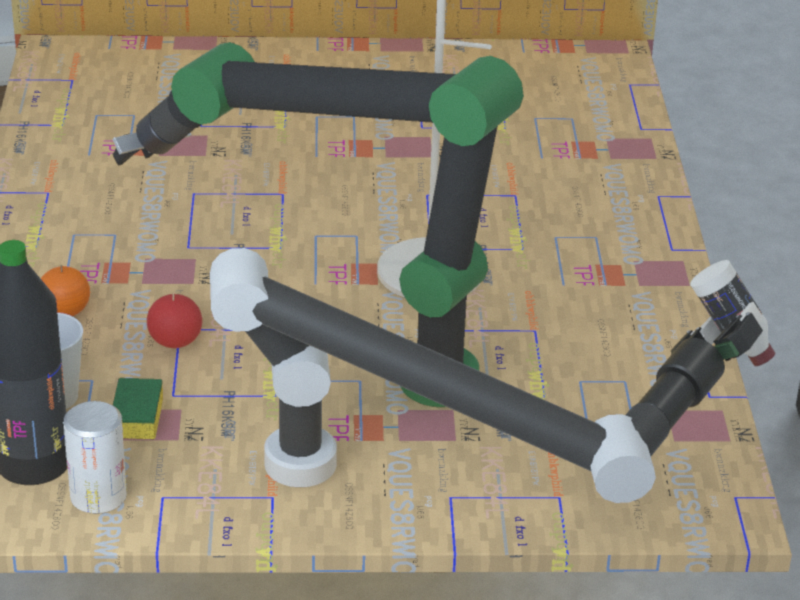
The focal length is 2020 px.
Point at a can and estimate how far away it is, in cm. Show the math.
Pixel: (95, 457)
Opposite edges: (91, 401), (99, 513)
Span in pixels = √((99 - 91)² + (513 - 401)²) = 112 px
Physical span ≈ 13.3 cm
Distance from the camera = focal length × physical span / span in pixels = 2020 × 13.3 / 112 = 239.9 cm
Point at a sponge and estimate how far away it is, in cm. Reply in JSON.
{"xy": [139, 406], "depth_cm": 248.8}
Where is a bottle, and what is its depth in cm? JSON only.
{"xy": [29, 374], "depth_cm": 231.6}
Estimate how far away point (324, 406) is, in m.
2.55
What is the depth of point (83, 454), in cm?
231.3
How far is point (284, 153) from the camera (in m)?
3.06
